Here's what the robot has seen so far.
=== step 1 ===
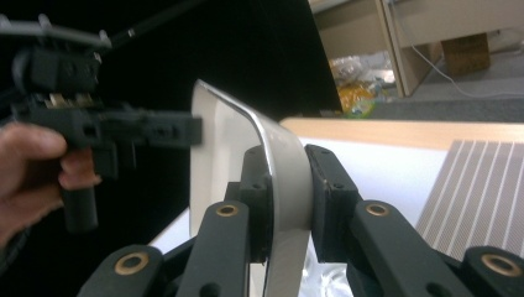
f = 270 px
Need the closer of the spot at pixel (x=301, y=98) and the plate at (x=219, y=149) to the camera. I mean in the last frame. The plate at (x=219, y=149).
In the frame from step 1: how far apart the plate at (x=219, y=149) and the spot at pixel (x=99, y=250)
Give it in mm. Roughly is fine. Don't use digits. One thousand one hundred eighty-five millimetres.
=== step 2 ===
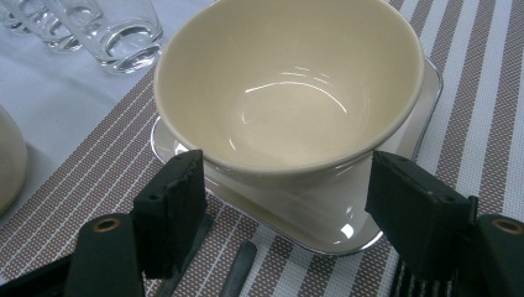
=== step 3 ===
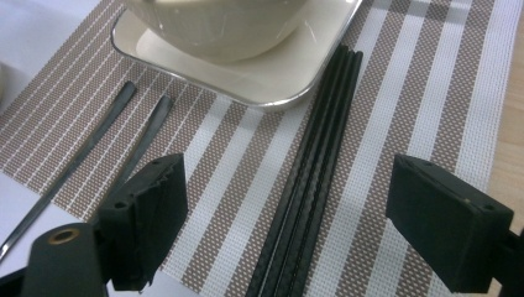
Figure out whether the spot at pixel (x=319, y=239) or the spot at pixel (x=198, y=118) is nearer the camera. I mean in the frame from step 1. The spot at pixel (x=319, y=239).
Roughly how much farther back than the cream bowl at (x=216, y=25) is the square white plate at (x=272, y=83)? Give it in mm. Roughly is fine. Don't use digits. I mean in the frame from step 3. Forty-four millimetres.
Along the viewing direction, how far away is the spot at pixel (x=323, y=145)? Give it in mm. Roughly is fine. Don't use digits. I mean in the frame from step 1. Five hundred twenty-six millimetres.
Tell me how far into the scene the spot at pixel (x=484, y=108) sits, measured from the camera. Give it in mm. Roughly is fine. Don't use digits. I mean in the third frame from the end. One thousand three hundred twenty-two millimetres.
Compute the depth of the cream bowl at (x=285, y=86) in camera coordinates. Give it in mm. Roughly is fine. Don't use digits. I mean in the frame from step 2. One hundred eighty-one millimetres.
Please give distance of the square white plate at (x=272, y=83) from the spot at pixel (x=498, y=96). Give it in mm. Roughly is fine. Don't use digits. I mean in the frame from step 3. One hundred twenty-three millimetres.
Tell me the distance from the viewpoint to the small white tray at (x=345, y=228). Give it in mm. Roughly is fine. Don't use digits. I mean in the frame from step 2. One hundred forty-three millimetres.
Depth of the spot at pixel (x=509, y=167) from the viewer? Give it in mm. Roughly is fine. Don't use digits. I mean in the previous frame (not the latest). One hundred fifty-three millimetres.
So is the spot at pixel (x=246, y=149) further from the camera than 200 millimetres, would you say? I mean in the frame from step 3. No.
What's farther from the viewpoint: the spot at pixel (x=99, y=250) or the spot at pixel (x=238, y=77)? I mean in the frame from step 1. The spot at pixel (x=238, y=77).
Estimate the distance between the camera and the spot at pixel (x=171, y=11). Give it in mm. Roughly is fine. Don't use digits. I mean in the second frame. Two hundred seventy-five millimetres.
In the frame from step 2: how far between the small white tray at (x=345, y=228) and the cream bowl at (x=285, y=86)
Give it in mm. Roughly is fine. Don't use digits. Ninety-seven millimetres.
